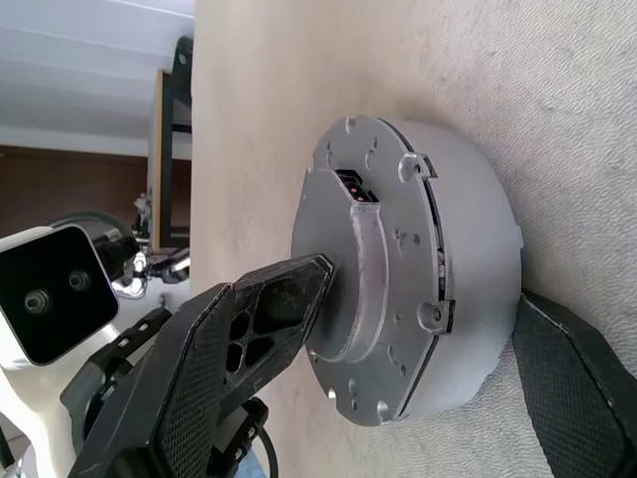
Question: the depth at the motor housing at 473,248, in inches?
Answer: About 3.4 in

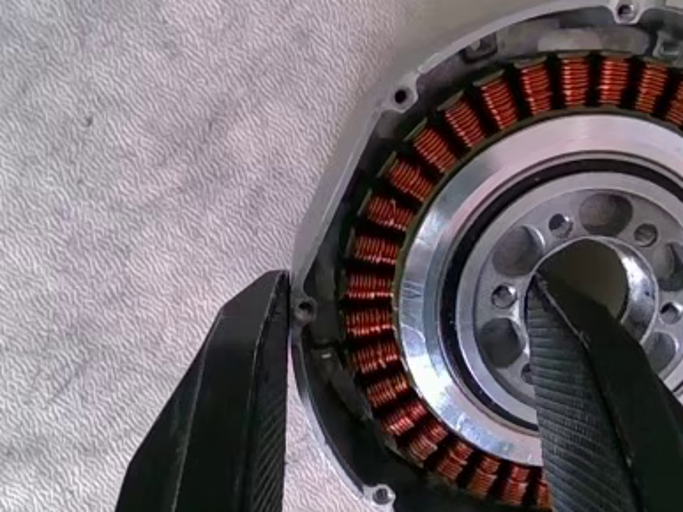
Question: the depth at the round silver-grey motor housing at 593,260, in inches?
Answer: About 4.3 in

